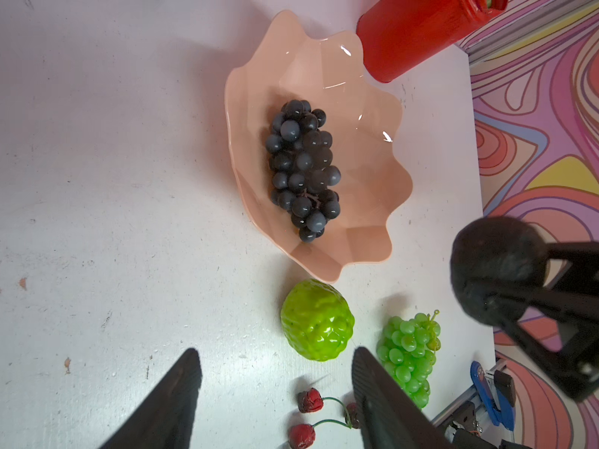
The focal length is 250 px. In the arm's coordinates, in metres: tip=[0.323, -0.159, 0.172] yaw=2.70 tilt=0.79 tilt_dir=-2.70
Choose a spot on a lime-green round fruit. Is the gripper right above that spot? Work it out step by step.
Lime-green round fruit: pixel (317, 318)
Where the gripper would land: (177, 299)
Offset right in the image ≈ 0.114 m
Offset up in the image ≈ -0.019 m
Image right, in the arm's axes = (cos(yaw), sin(yaw)) = (cos(2.70), sin(2.70)) = (-0.904, 0.427)
Image up, in the arm's axes = (-sin(yaw), cos(yaw)) = (-0.427, -0.904)
Move = offset right × image right + offset up × image up = 0.114 × (-0.904, 0.427) + (-0.019) × (-0.427, -0.904) = (-0.095, 0.066) m
Goal = tip + move = (0.323, -0.159) + (-0.095, 0.066) = (0.228, -0.093) m
Distance to move = √((-0.095)² + 0.066²) = 0.116 m
Lined up (within 0.02 m)? 0.116 ≥ 0.02, so no
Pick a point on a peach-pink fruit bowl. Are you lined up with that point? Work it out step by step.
Peach-pink fruit bowl: pixel (302, 67)
Where the gripper would land: (177, 299)
Offset right in the image ≈ 0.113 m
Offset up in the image ≈ 0.229 m
Image right, in the arm's axes = (cos(yaw), sin(yaw)) = (cos(2.70), sin(2.70)) = (-0.904, 0.427)
Image up, in the arm's axes = (-sin(yaw), cos(yaw)) = (-0.427, -0.904)
Move = offset right × image right + offset up × image up = 0.113 × (-0.904, 0.427) + 0.229 × (-0.427, -0.904) = (-0.200, -0.159) m
Goal = tip + move = (0.323, -0.159) + (-0.200, -0.159) = (0.123, -0.318) m
Distance to move = √((-0.200)² + (-0.159)²) = 0.256 m
Lined up (within 0.02 m)? 0.256 ≥ 0.02, so no
